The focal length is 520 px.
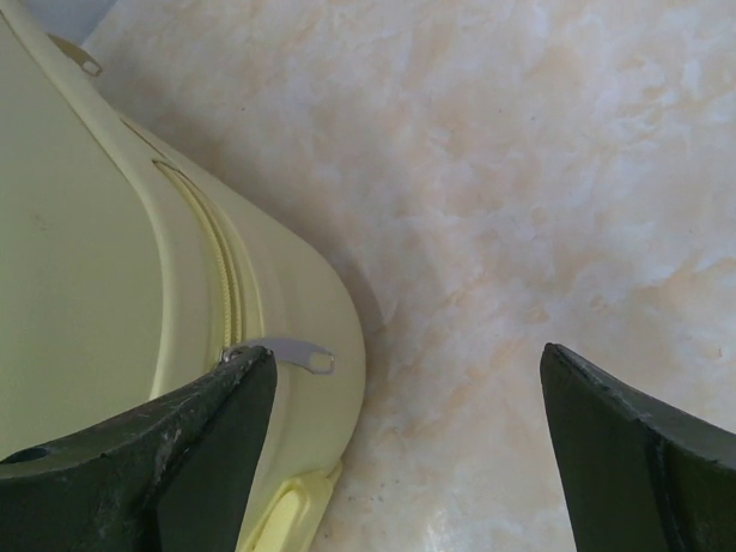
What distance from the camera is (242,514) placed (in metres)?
0.125

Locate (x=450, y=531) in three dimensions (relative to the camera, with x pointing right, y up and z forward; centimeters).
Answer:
(4.3, -13.3, 26.5)

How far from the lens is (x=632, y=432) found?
8.4 cm

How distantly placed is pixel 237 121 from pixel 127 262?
0.781 feet

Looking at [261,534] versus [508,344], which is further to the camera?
[508,344]

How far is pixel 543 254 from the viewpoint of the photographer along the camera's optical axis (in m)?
0.252

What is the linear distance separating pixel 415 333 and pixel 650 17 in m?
0.197

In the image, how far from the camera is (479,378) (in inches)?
10.41

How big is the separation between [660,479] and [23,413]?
0.518 feet

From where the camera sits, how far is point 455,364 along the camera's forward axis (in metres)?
0.273

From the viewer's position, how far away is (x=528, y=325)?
0.252 metres

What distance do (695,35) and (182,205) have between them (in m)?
0.235

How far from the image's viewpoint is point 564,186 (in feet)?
0.818

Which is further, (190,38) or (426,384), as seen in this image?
(190,38)

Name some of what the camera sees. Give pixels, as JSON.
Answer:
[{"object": "luggage", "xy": [47, 244]}]

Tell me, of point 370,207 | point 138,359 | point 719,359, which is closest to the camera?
point 138,359

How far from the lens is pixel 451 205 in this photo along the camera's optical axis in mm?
284

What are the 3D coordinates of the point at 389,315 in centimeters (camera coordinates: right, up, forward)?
(1.3, -2.3, 30.0)
